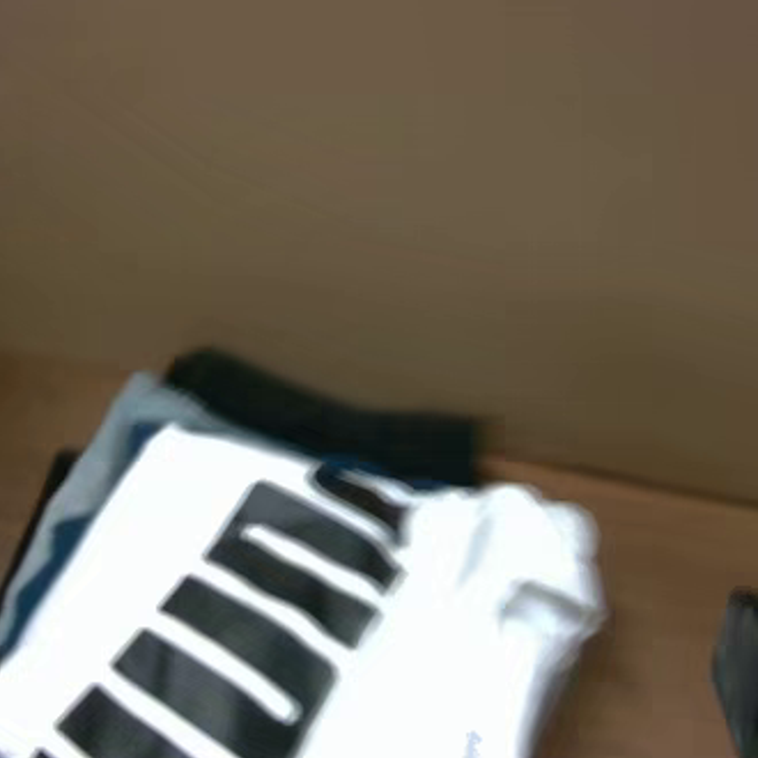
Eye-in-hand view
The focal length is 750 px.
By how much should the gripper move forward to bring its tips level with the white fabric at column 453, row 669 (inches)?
approximately 5.7 in
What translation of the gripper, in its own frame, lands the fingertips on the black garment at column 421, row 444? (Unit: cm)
right: 3.9 cm, down: 18.6 cm, forward: 33.6 cm
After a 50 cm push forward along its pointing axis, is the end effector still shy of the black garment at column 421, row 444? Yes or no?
no
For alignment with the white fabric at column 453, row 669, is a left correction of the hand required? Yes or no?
no
